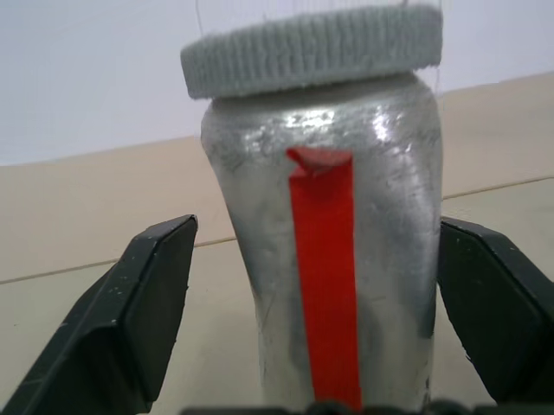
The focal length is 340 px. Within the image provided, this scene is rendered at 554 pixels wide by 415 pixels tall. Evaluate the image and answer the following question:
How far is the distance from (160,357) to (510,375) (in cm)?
6.7

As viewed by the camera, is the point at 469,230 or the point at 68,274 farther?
the point at 68,274

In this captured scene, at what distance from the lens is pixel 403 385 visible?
7.2 centimetres

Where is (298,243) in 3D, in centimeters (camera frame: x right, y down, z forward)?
(0.4, 0.6, 6.2)

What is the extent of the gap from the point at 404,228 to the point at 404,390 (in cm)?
3.8

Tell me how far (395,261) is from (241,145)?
0.118ft

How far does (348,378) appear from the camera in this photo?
68 millimetres

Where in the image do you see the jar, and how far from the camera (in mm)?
[322,260], 61 mm

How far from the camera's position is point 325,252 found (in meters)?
0.06

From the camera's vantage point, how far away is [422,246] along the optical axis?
0.07m

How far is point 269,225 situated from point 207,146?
0.02 metres

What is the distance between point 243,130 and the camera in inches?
2.37

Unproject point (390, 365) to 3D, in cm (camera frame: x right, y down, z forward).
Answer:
(2.3, 3.2, 7.0)

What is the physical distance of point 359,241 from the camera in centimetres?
6.1

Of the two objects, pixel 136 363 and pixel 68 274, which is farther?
pixel 68 274

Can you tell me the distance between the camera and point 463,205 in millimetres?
214

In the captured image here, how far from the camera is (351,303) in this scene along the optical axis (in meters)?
0.06
